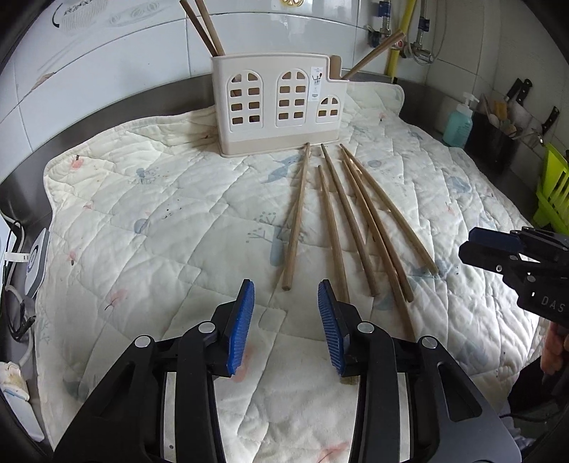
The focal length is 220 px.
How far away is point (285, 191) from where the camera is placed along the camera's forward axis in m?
0.235

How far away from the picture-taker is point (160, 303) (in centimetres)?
14.3

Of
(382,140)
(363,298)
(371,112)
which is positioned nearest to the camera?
(363,298)

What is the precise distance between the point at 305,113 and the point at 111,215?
11.36 inches

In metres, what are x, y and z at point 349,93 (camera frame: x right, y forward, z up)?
(0.126, 0.365, 0.275)

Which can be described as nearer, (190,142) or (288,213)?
(288,213)

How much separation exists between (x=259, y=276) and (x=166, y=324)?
8.2 centimetres

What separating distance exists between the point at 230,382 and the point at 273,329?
0.156ft

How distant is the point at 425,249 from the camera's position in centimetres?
17.8

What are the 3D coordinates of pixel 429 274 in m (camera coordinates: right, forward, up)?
(0.131, 0.167, -0.041)

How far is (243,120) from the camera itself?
25.5cm

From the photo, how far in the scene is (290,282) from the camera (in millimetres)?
159

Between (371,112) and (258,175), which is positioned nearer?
(258,175)

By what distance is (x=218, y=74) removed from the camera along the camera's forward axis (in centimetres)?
20.0

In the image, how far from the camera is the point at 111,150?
0.238 metres

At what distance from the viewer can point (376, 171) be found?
0.277 metres

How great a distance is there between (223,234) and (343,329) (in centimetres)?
14.3

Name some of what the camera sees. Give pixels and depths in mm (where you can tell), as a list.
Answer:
- quilted cloth (160, 214): 207 mm
- cream utensil holder (277, 103): 249 mm
- green chair (551, 192)
